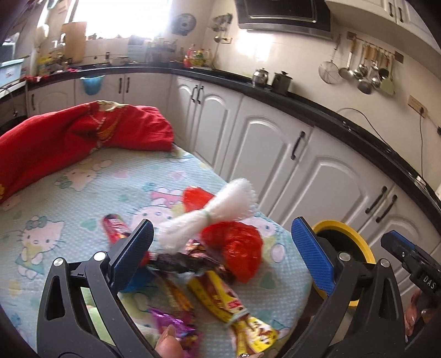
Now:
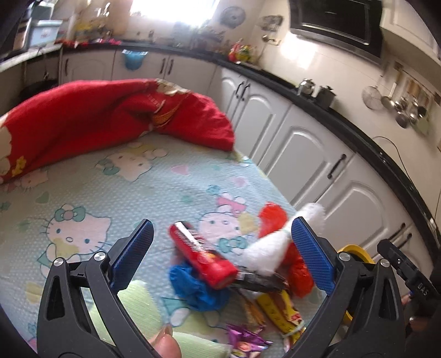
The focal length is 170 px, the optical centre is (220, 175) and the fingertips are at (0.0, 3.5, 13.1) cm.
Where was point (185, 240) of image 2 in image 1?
[111, 232]
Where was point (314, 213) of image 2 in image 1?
[237, 188]
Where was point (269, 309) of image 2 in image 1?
[200, 295]
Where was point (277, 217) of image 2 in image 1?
[197, 199]
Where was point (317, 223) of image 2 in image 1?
[243, 199]
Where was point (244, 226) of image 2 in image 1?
[177, 215]
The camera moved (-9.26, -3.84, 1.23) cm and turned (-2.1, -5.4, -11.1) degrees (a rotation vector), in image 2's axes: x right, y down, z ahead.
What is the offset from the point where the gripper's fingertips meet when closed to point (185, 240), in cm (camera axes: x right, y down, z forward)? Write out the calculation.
Match in image 1: (111, 232)
Lens distortion: too large to triangulate
Depth ≈ 17.4 cm
Right of the camera ≈ -3.8 cm
Down from the camera ≈ 7.2 cm
From the fingertips = (right, down, depth) − fingertips = (-3.8, 7.2, 17.4) − (0.0, 3.5, 13.1) = (-3.8, 3.7, 4.3) cm
Between the fingers? no
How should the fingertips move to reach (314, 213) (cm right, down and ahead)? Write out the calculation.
Match in image 1: (237, 188)
Lens distortion: too large to triangulate
Depth ≈ 21.0 cm
Right of the camera ≈ 13.4 cm
Down from the camera ≈ 5.3 cm
From the fingertips = (right, down, depth) − fingertips = (13.4, 5.3, 21.0) − (0.0, 3.5, 13.1) = (13.4, 1.8, 7.9) cm
Between the fingers? no
